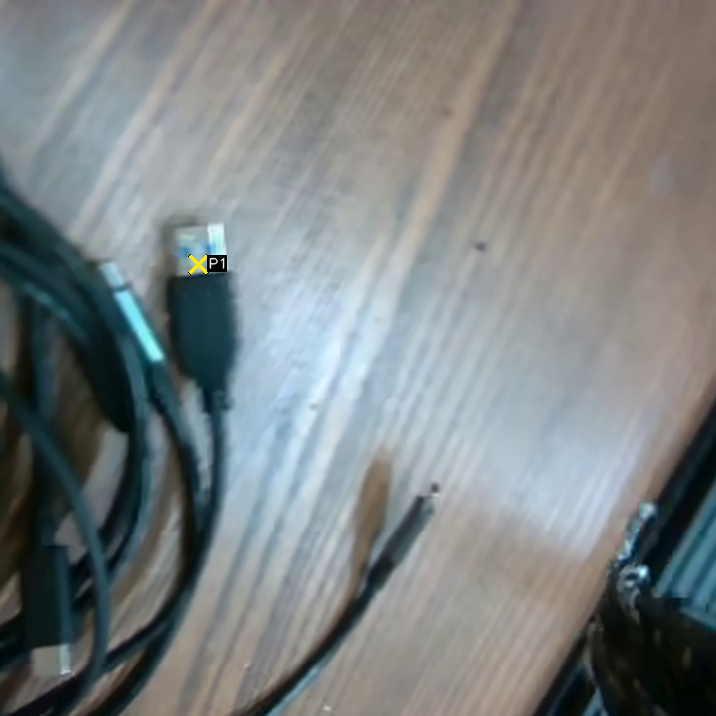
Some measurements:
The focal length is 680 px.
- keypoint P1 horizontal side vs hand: left
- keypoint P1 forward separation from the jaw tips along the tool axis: 100 mm
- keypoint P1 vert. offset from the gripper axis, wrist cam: 21 mm up
